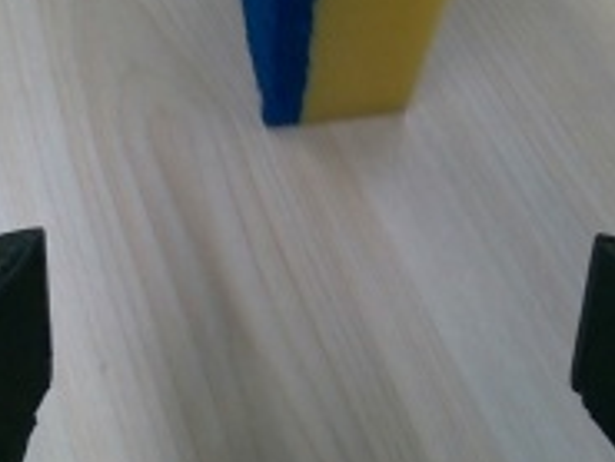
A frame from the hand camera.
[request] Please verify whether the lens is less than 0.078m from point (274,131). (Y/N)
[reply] N
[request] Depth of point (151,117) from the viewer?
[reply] Approximately 0.167m
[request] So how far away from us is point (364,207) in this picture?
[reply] Approximately 0.162m
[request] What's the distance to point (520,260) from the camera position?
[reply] Approximately 0.159m
